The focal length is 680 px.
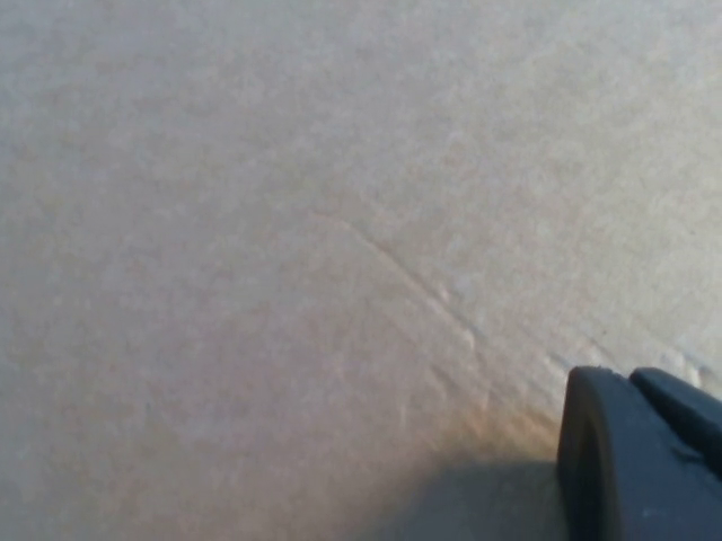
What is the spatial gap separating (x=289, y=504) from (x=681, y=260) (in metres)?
0.097

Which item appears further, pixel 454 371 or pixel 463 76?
pixel 463 76

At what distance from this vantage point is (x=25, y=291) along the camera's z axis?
0.137m

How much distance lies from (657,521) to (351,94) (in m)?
0.125

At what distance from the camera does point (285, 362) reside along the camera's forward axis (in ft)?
0.436

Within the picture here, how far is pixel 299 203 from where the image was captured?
0.499 feet

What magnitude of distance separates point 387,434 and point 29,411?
66mm

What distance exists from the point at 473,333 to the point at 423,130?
0.054 m

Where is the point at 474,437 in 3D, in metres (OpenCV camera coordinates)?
(0.022, 0.030, 0.127)

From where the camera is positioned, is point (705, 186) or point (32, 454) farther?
point (705, 186)

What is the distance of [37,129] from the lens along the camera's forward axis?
15.8 cm

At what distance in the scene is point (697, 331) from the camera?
0.139 meters

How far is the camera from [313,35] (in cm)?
17.8

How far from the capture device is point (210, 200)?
0.151 meters

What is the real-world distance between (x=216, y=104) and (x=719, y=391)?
0.126 m

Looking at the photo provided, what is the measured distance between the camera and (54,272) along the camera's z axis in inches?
5.50

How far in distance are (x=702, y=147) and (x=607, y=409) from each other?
9.7 cm

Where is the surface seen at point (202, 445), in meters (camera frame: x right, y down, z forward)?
(-0.028, 0.030, 0.125)

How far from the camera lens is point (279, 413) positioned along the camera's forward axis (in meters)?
0.128

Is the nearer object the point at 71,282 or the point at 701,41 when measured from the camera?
the point at 71,282

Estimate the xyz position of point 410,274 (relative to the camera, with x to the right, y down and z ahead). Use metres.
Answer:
(0.012, -0.001, 0.144)
